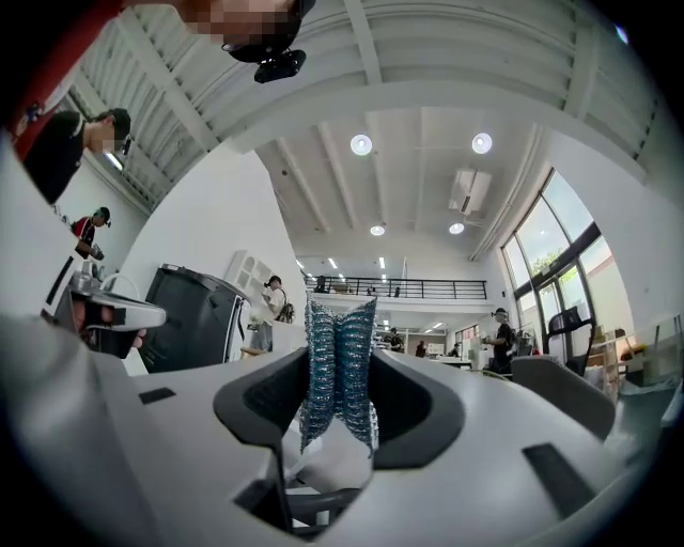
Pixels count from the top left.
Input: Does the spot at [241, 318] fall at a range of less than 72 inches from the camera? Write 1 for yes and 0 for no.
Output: 1
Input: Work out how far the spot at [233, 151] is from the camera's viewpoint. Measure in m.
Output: 1.253 meters.
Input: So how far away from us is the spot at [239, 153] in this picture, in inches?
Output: 51.8 inches.
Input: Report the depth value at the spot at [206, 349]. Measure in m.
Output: 0.753 meters.
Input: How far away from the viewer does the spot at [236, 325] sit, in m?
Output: 1.023 meters.
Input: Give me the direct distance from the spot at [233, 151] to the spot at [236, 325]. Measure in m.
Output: 1.712 meters.
